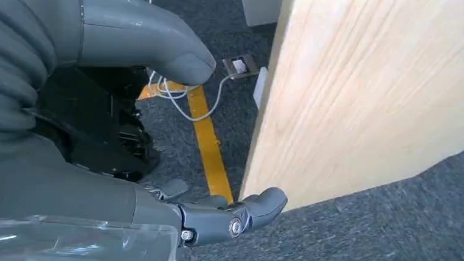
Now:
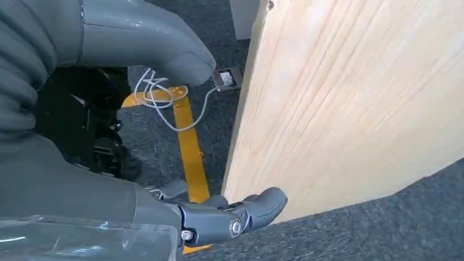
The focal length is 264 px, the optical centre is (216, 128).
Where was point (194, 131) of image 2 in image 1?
[210, 119]
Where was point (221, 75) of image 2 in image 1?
[234, 62]
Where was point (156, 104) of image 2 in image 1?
[171, 95]
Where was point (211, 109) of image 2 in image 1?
[225, 98]
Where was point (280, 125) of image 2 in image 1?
[307, 101]
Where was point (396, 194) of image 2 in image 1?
[419, 176]
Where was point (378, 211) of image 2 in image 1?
[401, 193]
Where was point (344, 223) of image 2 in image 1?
[366, 206]
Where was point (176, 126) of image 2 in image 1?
[192, 115]
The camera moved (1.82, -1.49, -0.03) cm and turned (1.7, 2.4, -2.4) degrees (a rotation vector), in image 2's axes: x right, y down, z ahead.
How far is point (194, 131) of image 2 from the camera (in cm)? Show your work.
In image 1: (210, 119)
Lens distortion: small
Without the rotation = (210, 119) rotated by (-1.7, -2.4, 2.4) degrees = (199, 126)
Shift in x = 199 - 194 = 5 px, too small to triangulate
Depth by eye ≈ 98.2 cm
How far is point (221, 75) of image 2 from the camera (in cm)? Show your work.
In image 1: (234, 62)
Lens distortion: small
Without the rotation = (234, 62) rotated by (-1.7, -2.4, 2.4) degrees = (225, 71)
Shift in x = 225 - 221 = 4 px, too small to triangulate
Depth by eye ≈ 115.5 cm
